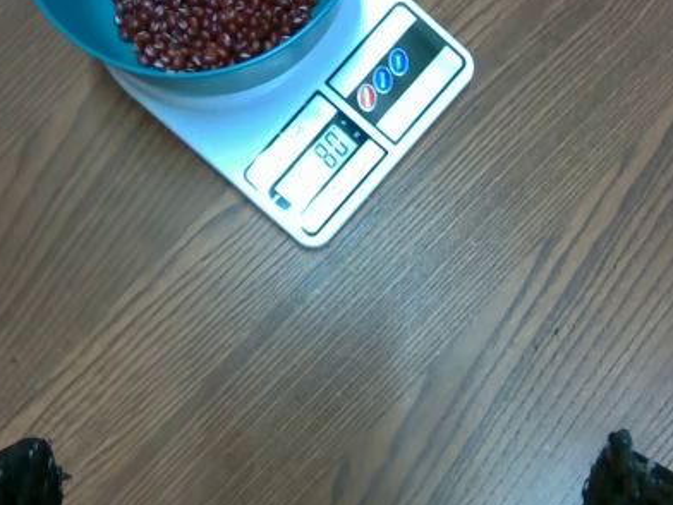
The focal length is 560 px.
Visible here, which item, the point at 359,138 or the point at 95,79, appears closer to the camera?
the point at 359,138

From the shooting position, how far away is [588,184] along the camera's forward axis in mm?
340

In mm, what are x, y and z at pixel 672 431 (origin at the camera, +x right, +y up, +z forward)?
(195, -104, 319)

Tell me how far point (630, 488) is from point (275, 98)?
0.933ft

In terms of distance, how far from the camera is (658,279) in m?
0.331

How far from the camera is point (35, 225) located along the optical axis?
0.343 meters

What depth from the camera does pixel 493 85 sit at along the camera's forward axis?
1.147 feet

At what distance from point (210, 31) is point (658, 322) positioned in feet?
0.999

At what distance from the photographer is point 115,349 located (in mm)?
332

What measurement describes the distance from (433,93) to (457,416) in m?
0.190

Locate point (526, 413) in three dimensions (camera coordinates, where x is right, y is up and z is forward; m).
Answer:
(0.111, -0.094, 0.322)

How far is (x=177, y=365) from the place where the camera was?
33.0cm

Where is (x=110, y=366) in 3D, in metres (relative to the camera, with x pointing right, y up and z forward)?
(-0.135, -0.069, 0.330)

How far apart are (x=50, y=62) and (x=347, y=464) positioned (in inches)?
12.28

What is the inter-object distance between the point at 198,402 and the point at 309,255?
0.360ft

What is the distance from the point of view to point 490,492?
1.038ft

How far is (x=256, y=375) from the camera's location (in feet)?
1.076

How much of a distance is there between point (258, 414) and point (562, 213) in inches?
8.58

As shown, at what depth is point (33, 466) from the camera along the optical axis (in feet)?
0.283

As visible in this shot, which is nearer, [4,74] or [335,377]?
[335,377]
